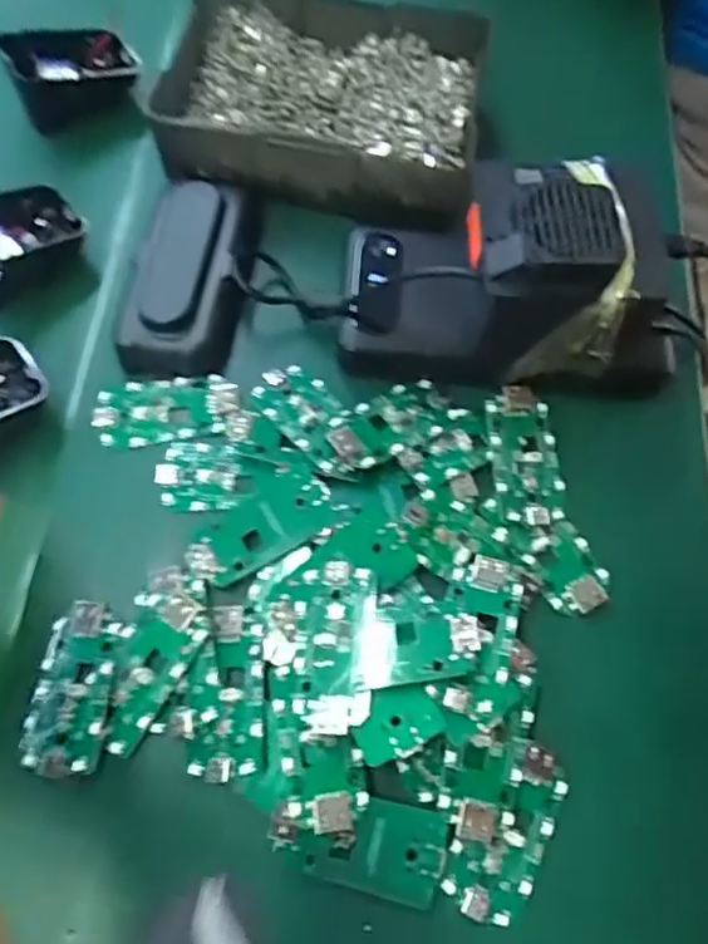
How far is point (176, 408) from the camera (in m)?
0.333
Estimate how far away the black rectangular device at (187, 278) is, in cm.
34.8
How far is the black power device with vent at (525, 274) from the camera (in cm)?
32.0
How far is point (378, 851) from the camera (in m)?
0.262
